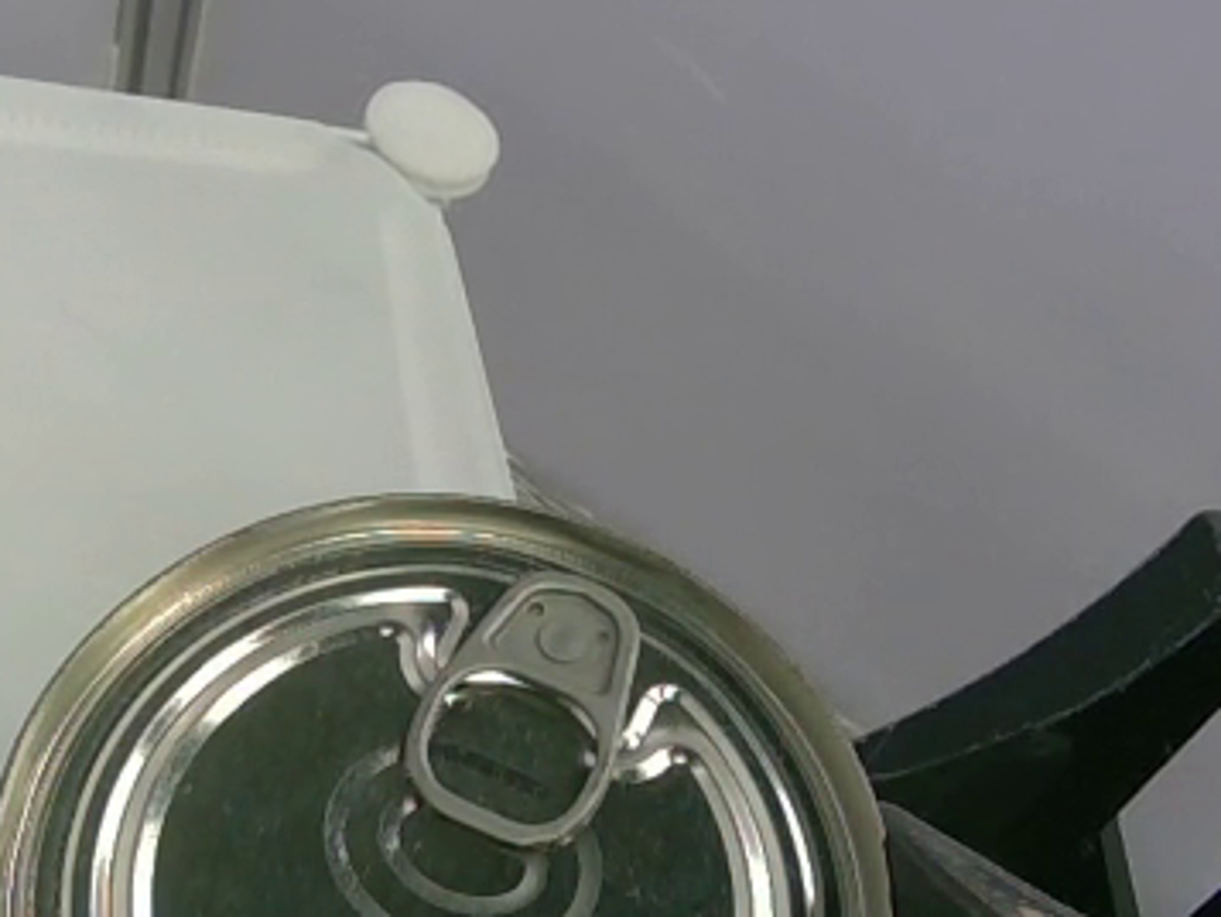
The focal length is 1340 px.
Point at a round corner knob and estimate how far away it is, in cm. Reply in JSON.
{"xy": [429, 128], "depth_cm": 33.9}
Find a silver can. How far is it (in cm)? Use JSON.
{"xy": [436, 887], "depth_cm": 10.9}
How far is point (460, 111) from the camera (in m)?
0.346
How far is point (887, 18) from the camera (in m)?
0.510
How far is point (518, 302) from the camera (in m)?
0.699
